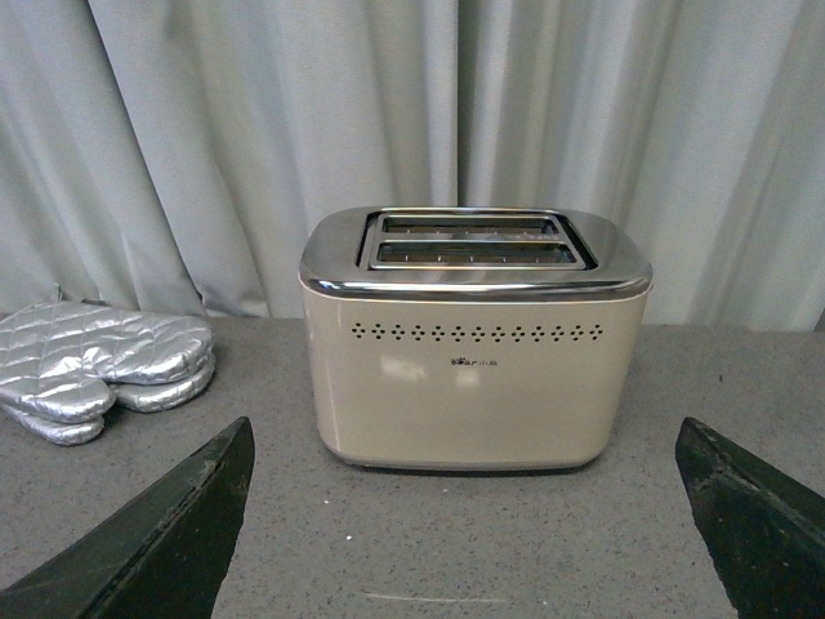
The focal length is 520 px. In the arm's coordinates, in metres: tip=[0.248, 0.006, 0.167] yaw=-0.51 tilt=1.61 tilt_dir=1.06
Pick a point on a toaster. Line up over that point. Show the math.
Toaster: pixel (471, 332)
Going straight down, the gripper lands: below the picture
Error right in the picture ≈ 0.027 m
Error up in the picture ≈ 0.219 m
Picture right, in the arm's axes = (cos(yaw), sin(yaw)) = (cos(-0.51), sin(-0.51)) = (0.873, -0.488)
Picture up, in the arm's axes = (-sin(yaw), cos(yaw)) = (0.488, 0.873)
Move = error right × picture right + error up × picture up = 0.027 × (0.873, -0.488) + 0.219 × (0.488, 0.873) = (0.130, 0.178) m
Target = tip + move = (0.248, 0.006) + (0.130, 0.178) = (0.378, 0.184) m
Length of the move = √(0.130² + 0.178²) = 0.220 m
Lined up already (within 0.02 m)? 0.220 ≥ 0.02, so no
